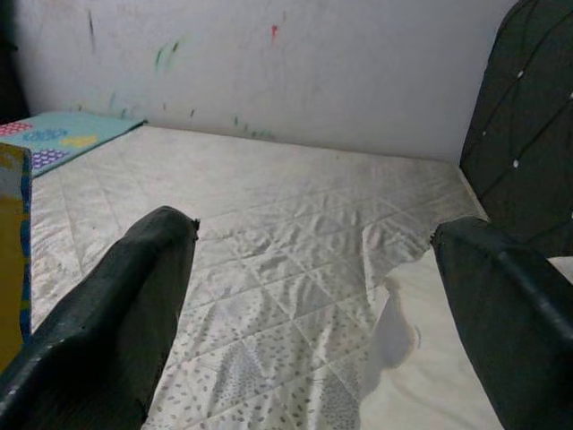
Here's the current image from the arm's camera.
Query: The point at (262, 241) is how far from the camera?
1) 53.3 centimeters
2) 22.0 centimeters
3) 83.0 centimeters
4) 34.2 centimeters
Result: 3) 83.0 centimeters
Query: The point at (346, 297) is how far from the camera?
1) 109.4 centimeters
2) 173.2 centimeters
3) 274.4 centimeters
4) 69.0 centimeters
Result: 4) 69.0 centimeters
Query: The point at (395, 393) is how far from the camera?
1) 38.7 centimeters
2) 21.2 centimeters
Result: 1) 38.7 centimeters
Query: The point at (294, 165) is how far from the camera?
1) 122.1 centimeters
2) 226.0 centimeters
Result: 1) 122.1 centimeters
Query: The point at (535, 91) is how far from the camera?
1) 37.1 centimeters
2) 80.6 centimeters
Result: 2) 80.6 centimeters
Query: The point at (306, 173) is how far from the camera?
1) 393.2 centimeters
2) 116.7 centimeters
3) 214.2 centimeters
Result: 2) 116.7 centimeters
Query: Judging from the image, how far is the point at (346, 297) from the point at (535, 91)?
1) 62.5 centimeters
2) 16.6 centimeters
3) 121.2 centimeters
4) 32.2 centimeters
Result: 1) 62.5 centimeters
Query: The point at (335, 197) — depth?
1) 103.4 centimeters
2) 66.5 centimeters
3) 27.5 centimeters
4) 42.8 centimeters
Result: 1) 103.4 centimeters
